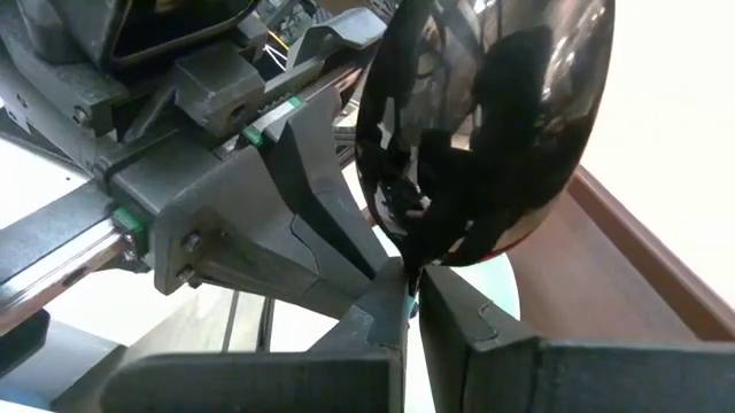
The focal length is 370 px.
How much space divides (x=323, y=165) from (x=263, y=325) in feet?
1.570

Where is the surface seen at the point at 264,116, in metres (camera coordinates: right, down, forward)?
(-0.037, -0.030, 0.125)

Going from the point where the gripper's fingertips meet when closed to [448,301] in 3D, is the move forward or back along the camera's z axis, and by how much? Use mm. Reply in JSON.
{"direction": "back", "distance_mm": 35}

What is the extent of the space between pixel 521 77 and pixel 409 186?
3.4cm

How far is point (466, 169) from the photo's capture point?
0.080m

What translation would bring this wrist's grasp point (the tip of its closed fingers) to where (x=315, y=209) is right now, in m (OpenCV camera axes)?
(-0.030, -0.018, 0.013)

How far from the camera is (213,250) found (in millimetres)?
116

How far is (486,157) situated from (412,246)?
0.030 m

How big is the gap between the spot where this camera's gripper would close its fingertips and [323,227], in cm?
3.3

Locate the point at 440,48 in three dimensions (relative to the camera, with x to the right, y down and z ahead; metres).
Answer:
(0.013, -0.031, 0.074)

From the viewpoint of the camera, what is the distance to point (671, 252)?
0.775 feet

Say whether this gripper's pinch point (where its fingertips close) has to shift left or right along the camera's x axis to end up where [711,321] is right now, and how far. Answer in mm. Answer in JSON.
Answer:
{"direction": "right", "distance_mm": 180}

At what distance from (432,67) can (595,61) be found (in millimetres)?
30

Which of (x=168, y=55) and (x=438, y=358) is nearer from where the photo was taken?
(x=438, y=358)

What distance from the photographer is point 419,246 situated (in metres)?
0.094

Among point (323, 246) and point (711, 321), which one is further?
point (711, 321)

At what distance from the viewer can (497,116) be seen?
73mm

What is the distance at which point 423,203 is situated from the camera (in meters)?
0.089

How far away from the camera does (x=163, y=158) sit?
0.097 metres

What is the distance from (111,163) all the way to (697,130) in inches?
15.06

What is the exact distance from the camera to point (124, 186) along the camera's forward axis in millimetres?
90

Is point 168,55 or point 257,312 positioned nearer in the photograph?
point 168,55

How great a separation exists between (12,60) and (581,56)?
5.45 inches

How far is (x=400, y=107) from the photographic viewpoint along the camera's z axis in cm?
8.3

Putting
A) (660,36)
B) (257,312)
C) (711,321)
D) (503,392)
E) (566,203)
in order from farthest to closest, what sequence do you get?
1. (257,312)
2. (660,36)
3. (566,203)
4. (711,321)
5. (503,392)

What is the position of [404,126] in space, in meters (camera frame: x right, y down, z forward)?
(0.007, -0.018, 0.084)

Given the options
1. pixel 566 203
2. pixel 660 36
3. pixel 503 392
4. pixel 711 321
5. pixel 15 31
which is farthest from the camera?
pixel 660 36
